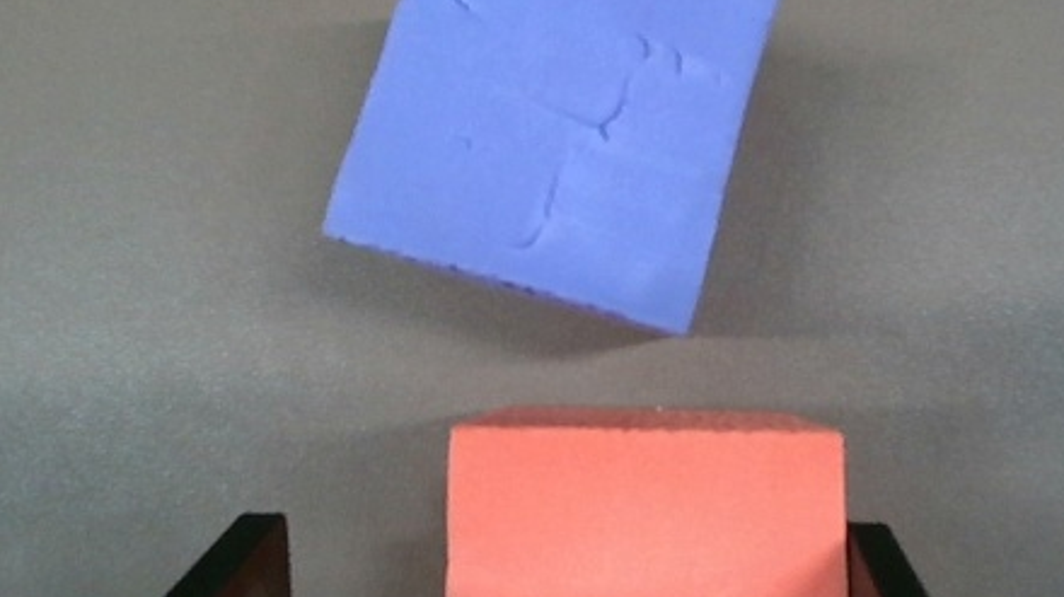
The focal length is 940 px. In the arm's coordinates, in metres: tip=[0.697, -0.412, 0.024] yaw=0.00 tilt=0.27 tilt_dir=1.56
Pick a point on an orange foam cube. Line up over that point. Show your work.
Orange foam cube: pixel (646, 590)
Spot straight below the gripper: (565, 567)
Error right in the image ≈ 0.014 m
Error up in the image ≈ 0.002 m
Image right, in the arm's axes = (cos(yaw), sin(yaw)) = (cos(0.00), sin(0.00)) = (1.000, 0.000)
Image up, in the arm's axes = (-sin(yaw), cos(yaw)) = (0.000, 1.000)
Move = error right · image right + error up · image up = 0.014 · (1.000, 0.000) + 0.002 · (0.000, 1.000) = (0.014, 0.002) m
New position = tip + move = (0.697, -0.412) + (0.014, 0.002) = (0.711, -0.410) m
Length of the move = √(0.014² + 0.002²) = 0.014 m
Lined up before moving (within 0.02 m)? 0.014 < 0.02, so yes
